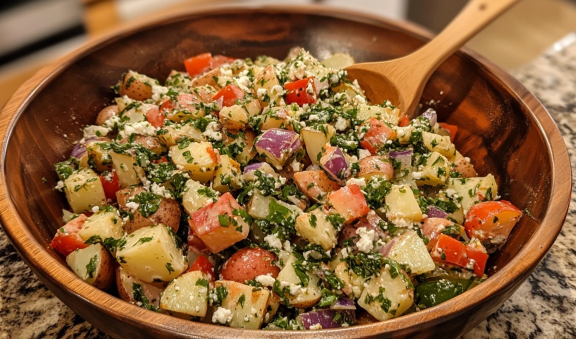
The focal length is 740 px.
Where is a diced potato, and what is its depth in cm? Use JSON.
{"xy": [152, 254], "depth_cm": 39.9}
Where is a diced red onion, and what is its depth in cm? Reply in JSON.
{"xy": [323, 318], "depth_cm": 39.0}
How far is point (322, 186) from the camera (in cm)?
44.8
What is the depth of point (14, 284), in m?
0.43
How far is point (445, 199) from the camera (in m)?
0.46
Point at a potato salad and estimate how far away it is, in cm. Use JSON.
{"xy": [276, 200], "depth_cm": 44.1}
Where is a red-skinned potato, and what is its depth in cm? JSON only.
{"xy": [157, 217], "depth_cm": 42.9}
